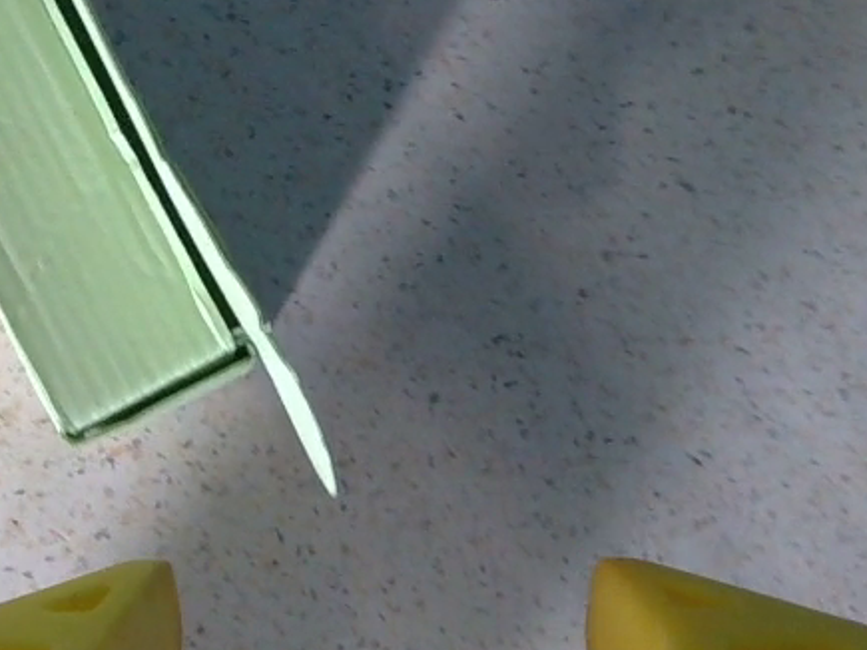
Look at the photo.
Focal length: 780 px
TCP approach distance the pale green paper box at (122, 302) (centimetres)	7
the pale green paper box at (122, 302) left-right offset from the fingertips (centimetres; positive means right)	-5
